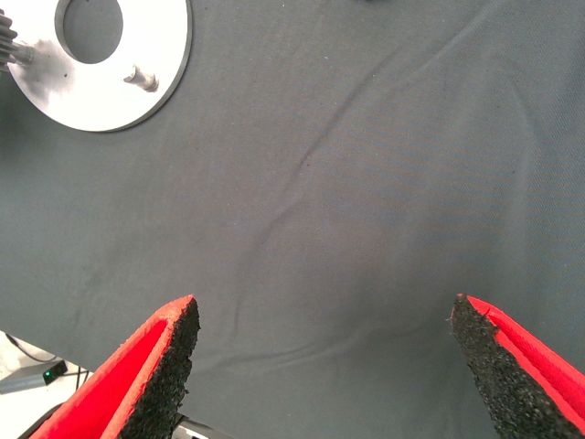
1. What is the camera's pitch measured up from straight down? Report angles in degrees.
11
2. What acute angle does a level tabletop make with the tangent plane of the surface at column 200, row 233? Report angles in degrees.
0
